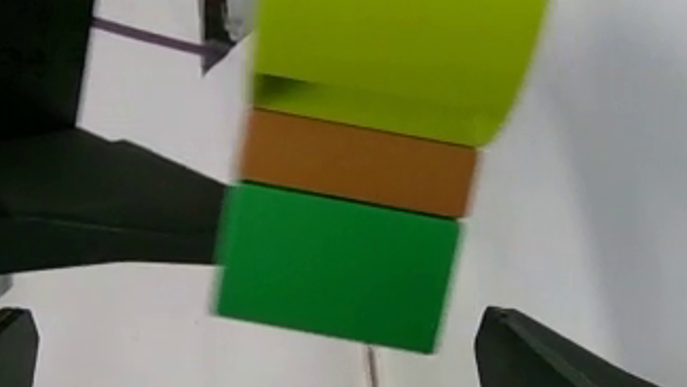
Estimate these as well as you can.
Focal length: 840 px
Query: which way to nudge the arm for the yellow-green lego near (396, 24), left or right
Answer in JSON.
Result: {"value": "right"}
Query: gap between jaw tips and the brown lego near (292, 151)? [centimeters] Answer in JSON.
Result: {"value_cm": 5.1}
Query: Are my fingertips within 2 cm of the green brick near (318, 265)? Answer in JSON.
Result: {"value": false}
